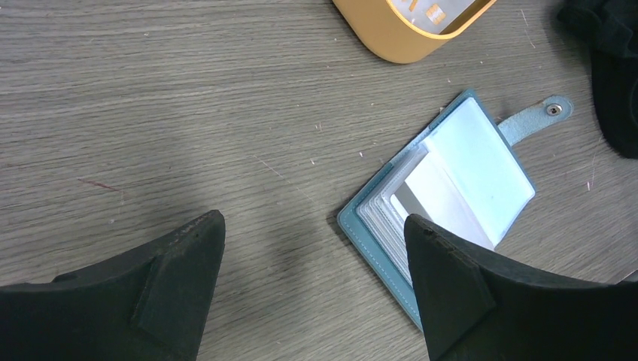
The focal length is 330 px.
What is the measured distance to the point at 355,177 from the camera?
0.676 feet

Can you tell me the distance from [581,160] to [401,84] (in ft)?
0.704

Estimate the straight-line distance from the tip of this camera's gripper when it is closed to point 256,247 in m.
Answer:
0.044

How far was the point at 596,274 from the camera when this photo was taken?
0.294 meters

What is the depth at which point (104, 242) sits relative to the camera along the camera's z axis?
148 millimetres

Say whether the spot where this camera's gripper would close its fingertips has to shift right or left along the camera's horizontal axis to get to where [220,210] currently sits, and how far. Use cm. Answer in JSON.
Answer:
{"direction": "left", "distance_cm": 4.9}

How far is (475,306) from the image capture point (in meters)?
0.083

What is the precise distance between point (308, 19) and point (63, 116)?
0.481 feet

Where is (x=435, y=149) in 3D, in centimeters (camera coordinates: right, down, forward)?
(8.1, -2.3, 22.5)

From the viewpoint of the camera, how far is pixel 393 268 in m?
0.198

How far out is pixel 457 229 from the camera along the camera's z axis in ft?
0.685

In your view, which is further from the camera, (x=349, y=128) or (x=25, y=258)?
(x=349, y=128)

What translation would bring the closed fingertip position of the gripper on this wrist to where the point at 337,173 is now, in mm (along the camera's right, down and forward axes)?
(14, -24, 52)

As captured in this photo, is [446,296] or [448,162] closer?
[446,296]

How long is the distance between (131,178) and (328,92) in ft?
0.401

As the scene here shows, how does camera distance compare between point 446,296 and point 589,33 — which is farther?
point 589,33

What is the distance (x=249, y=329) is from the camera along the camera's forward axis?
168 millimetres

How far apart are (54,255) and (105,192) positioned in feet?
0.109

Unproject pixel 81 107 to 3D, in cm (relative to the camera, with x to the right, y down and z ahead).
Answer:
(-11.2, -3.6, 15.2)

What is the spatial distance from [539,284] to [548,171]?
273 mm

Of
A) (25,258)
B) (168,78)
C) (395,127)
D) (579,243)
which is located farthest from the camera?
(579,243)

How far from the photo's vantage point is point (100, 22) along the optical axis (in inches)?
6.30

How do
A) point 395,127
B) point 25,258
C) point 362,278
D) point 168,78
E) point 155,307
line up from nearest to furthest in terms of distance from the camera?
point 155,307 → point 25,258 → point 168,78 → point 362,278 → point 395,127

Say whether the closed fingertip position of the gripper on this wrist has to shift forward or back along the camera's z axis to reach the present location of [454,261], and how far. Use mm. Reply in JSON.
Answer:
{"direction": "back", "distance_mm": 54}

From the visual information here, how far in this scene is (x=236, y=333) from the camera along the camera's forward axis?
16.6 centimetres

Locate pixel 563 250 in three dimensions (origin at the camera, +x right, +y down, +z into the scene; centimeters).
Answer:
(21.3, 5.9, 28.0)

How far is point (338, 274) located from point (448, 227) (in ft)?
0.249
